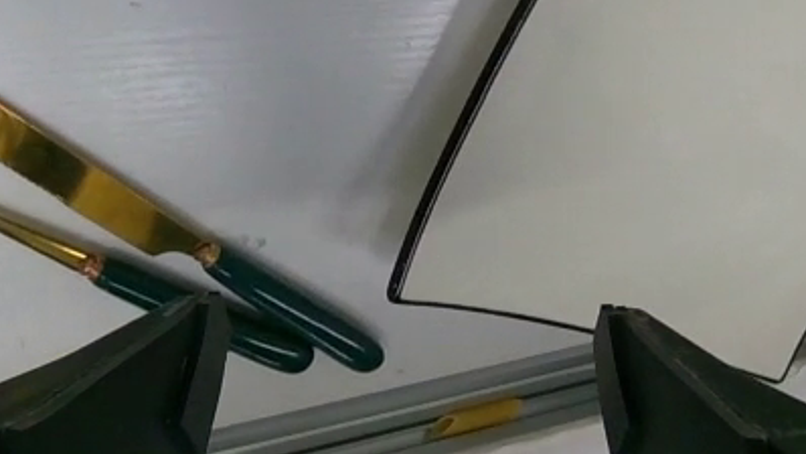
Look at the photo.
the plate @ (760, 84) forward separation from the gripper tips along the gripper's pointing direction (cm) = 14.8
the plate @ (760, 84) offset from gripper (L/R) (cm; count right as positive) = +12.4
